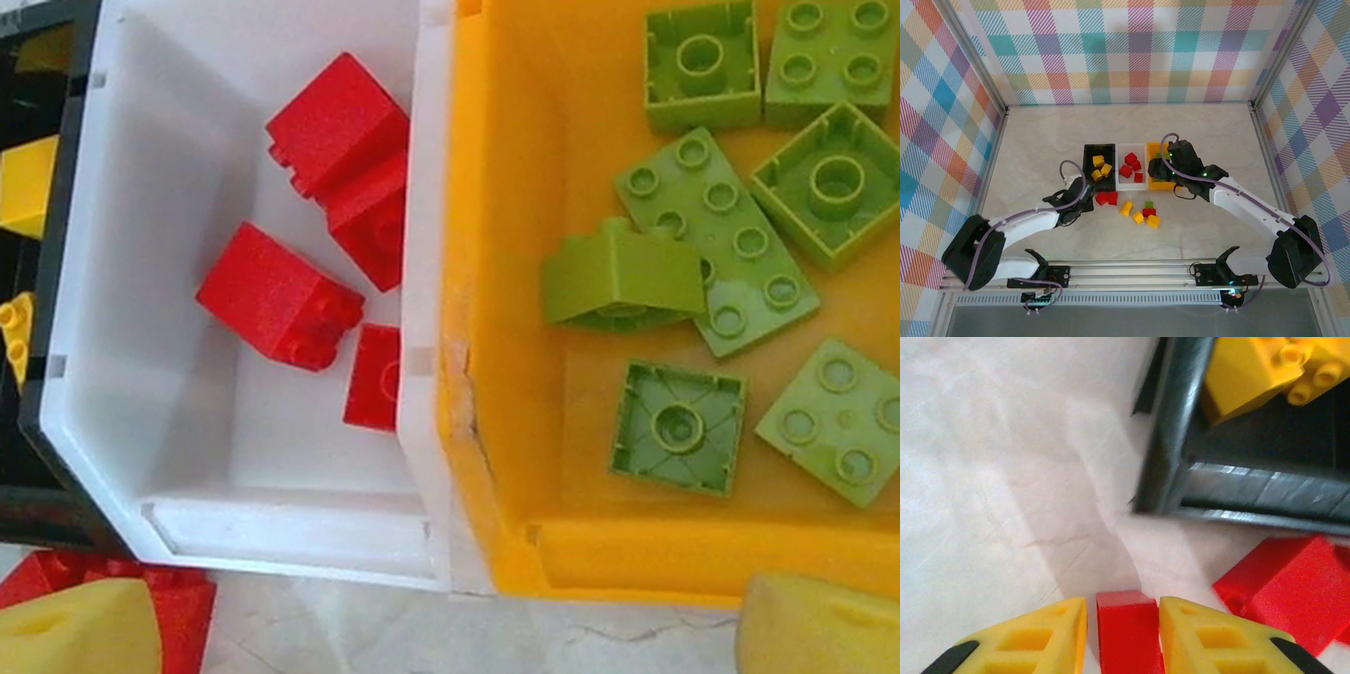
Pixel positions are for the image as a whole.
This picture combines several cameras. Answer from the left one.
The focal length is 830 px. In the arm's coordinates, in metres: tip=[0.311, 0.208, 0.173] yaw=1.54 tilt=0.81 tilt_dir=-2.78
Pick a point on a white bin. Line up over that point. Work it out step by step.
White bin: pixel (190, 96)
Spot straight below the gripper: (626, 576)
Error right in the image ≈ -0.135 m
Error up in the image ≈ 0.157 m
Image right, in the arm's axes = (cos(yaw), sin(yaw)) = (cos(1.54), sin(1.54)) = (0.031, 1.000)
Image up, in the arm's axes = (-sin(yaw), cos(yaw)) = (-1.000, 0.031)
Move = error right · image right + error up · image up = -0.135 · (0.031, 1.000) + 0.157 · (-1.000, 0.031) = (-0.161, -0.130) m
Target = tip + move = (0.311, 0.208) + (-0.161, -0.130) = (0.150, 0.078) m
Length of the move = √((-0.161)² + (-0.130)²) = 0.207 m
Lined up before moving (within 0.02 m)? 0.207 ≥ 0.02, so no
